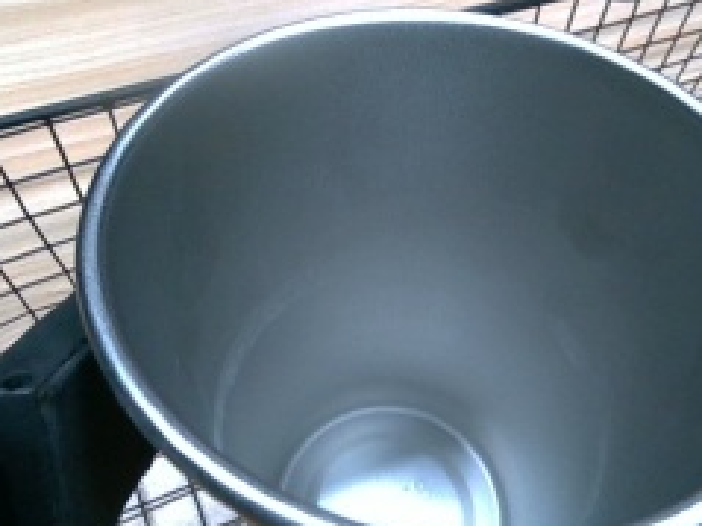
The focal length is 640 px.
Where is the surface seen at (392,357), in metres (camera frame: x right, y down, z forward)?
(0.009, 0.021, 0.143)

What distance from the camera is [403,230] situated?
0.119m

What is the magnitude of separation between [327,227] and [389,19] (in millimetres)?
38

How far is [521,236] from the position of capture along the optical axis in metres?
0.111

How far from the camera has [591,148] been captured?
0.096 m

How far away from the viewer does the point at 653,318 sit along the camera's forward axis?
0.093 metres

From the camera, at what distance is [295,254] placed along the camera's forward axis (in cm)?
11.3

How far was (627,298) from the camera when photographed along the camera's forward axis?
98 millimetres

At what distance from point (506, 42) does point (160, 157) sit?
52 mm

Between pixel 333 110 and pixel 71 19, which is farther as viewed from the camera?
pixel 71 19

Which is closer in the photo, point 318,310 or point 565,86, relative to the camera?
point 565,86

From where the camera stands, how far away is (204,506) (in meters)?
0.164

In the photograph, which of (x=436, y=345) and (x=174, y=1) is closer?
(x=436, y=345)

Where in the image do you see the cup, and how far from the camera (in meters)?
(444, 260), 0.123 meters

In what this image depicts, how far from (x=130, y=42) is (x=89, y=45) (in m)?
0.016

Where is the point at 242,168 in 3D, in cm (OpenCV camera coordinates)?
(-1.6, -1.4, 9.5)

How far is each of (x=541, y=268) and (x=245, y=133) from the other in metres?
0.056

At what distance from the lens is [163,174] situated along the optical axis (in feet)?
0.264
